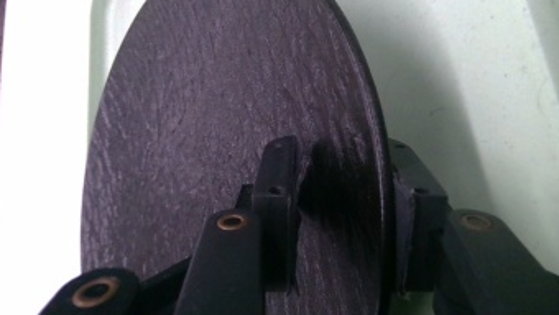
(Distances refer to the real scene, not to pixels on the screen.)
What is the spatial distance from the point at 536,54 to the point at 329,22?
0.184 feet

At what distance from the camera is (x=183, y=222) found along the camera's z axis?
0.494 ft

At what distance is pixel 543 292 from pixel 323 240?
4.6cm

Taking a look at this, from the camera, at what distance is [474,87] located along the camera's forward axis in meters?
0.100

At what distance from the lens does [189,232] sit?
0.146m

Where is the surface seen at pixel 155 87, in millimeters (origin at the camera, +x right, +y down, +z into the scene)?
(-59, -33, 172)

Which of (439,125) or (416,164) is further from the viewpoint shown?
(439,125)

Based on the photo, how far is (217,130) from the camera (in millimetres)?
134

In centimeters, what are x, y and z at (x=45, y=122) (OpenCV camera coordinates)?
(-22.8, -3.5, 35.8)

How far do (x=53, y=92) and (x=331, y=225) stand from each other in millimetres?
361

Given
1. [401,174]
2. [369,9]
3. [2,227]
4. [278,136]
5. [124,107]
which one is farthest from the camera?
[2,227]

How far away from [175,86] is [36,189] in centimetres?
27.4

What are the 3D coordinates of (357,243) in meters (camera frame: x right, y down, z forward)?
(0.018, 0.019, 0.080)

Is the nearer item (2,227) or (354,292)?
(354,292)

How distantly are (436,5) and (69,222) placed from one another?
299 mm

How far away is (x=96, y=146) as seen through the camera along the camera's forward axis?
0.208 meters

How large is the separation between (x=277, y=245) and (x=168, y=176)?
0.335 ft

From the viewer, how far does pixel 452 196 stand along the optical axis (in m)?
0.102

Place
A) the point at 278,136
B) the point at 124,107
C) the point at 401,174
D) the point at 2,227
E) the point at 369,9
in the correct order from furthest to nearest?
the point at 2,227, the point at 124,107, the point at 369,9, the point at 278,136, the point at 401,174

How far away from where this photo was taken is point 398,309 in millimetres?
101

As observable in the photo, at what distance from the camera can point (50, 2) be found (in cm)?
38.3

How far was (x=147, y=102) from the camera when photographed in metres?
0.176
